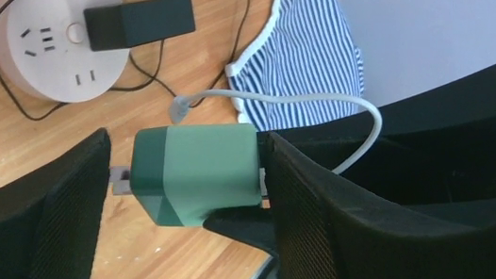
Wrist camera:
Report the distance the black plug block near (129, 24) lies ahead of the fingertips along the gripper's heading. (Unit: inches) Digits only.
4.8

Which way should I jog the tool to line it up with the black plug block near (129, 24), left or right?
left

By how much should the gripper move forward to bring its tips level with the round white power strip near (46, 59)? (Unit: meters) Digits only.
0.108

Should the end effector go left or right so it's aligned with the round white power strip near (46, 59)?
left

